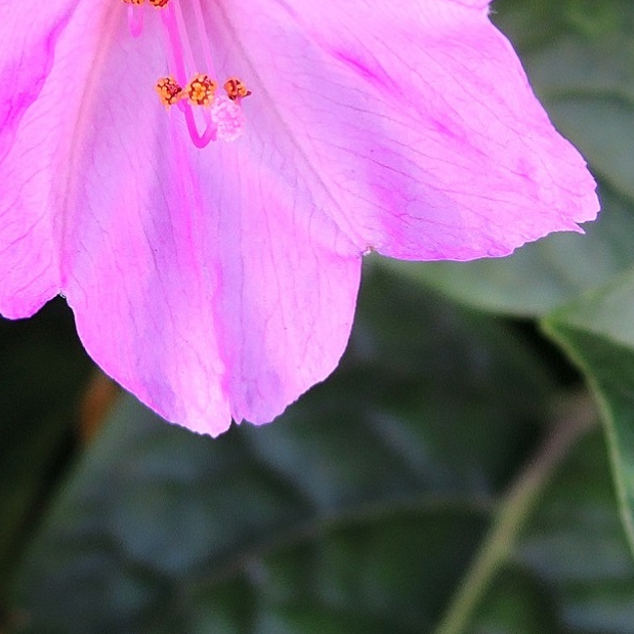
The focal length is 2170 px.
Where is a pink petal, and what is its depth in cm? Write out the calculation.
Pixel: (199, 257)
Endpoints: (111, 40), (279, 412)
Size in the image = sqrt((279 - 111)**2 + (412 - 40)**2) = 408 px
Actual size ~ 1.6 cm
Distance = focal length * actual size / size in the image = 2170 * 1.6 / 408 = 8.5 cm
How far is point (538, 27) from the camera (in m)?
0.108
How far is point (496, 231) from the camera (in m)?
0.080
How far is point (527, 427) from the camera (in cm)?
11.9
